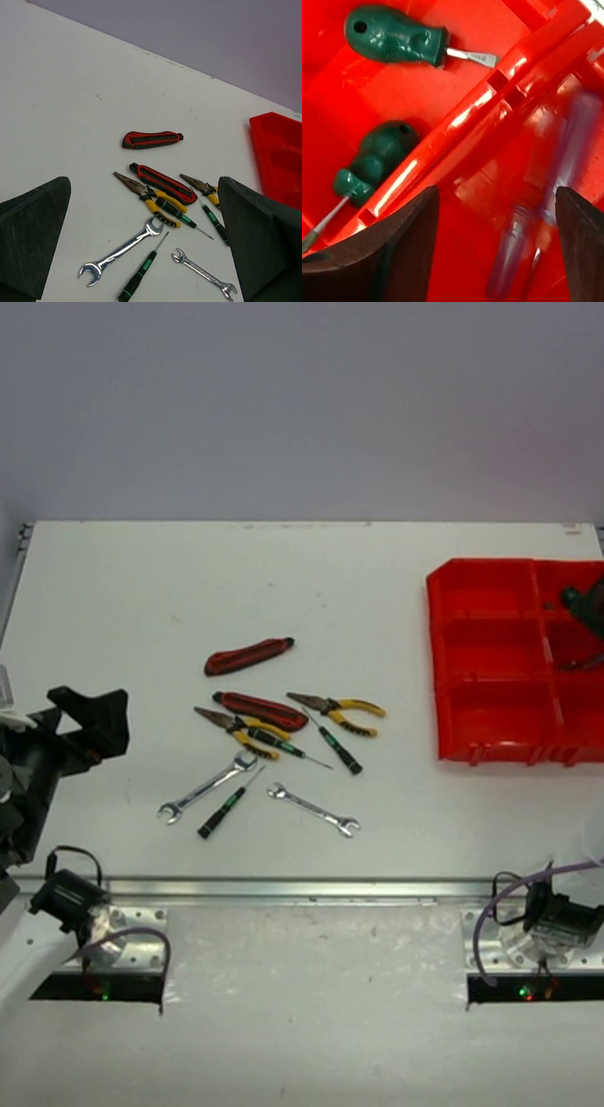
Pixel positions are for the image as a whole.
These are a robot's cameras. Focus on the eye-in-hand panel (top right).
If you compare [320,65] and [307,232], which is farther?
[320,65]

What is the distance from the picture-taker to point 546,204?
0.642 ft

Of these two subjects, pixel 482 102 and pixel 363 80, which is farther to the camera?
pixel 363 80

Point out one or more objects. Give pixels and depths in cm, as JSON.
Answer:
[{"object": "slim screwdriver", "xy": [547, 201], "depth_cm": 19.4}]

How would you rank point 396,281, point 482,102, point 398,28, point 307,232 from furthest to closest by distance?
point 398,28 → point 307,232 → point 482,102 → point 396,281

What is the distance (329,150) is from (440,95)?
3.13 inches

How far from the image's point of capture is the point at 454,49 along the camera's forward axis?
0.21 meters

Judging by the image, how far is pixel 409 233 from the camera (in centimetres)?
10.4

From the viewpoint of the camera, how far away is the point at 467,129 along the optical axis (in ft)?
0.48

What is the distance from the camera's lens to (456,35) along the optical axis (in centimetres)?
21.6

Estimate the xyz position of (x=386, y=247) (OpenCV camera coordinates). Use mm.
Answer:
(-16, 24, 87)

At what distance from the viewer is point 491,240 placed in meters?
0.23

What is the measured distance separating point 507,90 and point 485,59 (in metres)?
0.08

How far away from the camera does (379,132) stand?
208mm

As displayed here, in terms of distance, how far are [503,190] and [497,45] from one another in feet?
0.31

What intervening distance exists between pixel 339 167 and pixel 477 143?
111 mm

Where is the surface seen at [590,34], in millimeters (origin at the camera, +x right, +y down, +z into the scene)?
(66, -57, 155)

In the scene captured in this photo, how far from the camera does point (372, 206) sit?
0.16 meters
